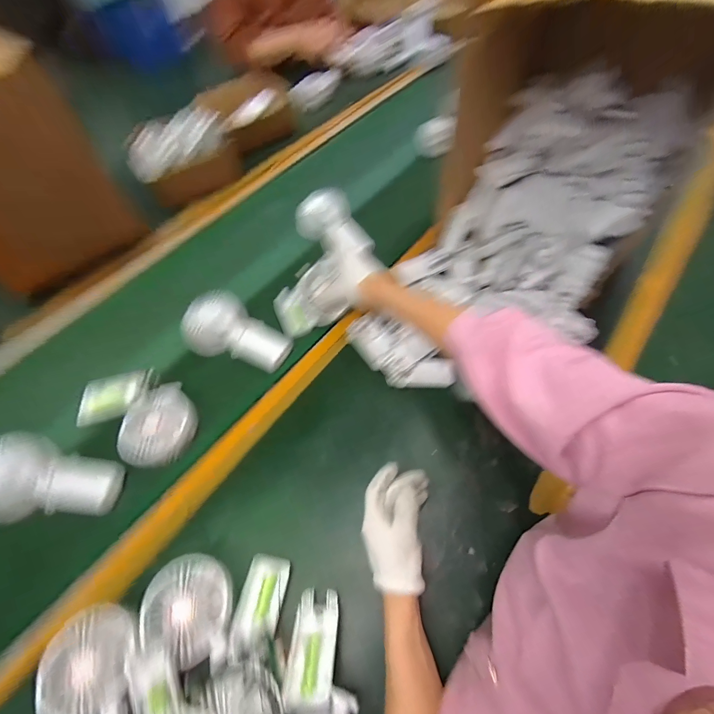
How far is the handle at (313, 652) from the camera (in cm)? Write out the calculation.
Edges: (313, 588), (302, 713)
Physical size ≈ 13.4 cm
Size in the image = √((313 - 302)² + (713 - 588)²) = 125 px
Focal length ≈ 340 px
Distance from the camera = focal length × physical size / size in the image = 340 × 13.4 / 125 = 36.4 cm
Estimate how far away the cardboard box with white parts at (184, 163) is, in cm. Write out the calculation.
Edges: (132, 173), (225, 127)
Physical size ≈ 24.0 cm
Size in the image = √((225 - 132)² + (173 - 127)²) = 104 px
Distance from the camera = focal length × physical size / size in the image = 340 × 24.0 / 104 = 78.5 cm
